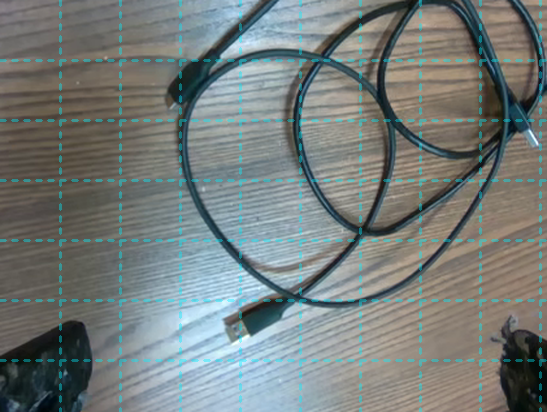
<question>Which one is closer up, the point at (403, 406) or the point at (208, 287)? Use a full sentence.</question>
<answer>Looking at the point at (403, 406) and the point at (208, 287), what sits nearer the lens is the point at (208, 287).</answer>
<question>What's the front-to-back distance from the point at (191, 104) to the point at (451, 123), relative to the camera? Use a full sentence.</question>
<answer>The depth gap between the point at (191, 104) and the farther point at (451, 123) is 4.1 cm.</answer>
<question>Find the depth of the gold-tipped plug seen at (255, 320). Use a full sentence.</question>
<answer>The distance between the camera and the gold-tipped plug seen at (255, 320) comes out to 29.0 cm.</answer>
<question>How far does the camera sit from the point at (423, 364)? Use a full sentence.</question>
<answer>The depth at the point at (423, 364) is 35.2 cm.</answer>
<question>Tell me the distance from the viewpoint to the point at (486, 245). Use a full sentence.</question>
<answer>The range from the camera to the point at (486, 245) is 32.3 cm.</answer>
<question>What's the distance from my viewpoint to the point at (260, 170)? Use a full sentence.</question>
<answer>The depth of the point at (260, 170) is 26.2 cm.</answer>
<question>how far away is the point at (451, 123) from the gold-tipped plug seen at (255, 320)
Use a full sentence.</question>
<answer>The point at (451, 123) lies at a distance from the gold-tipped plug seen at (255, 320) of about 18.9 cm.</answer>
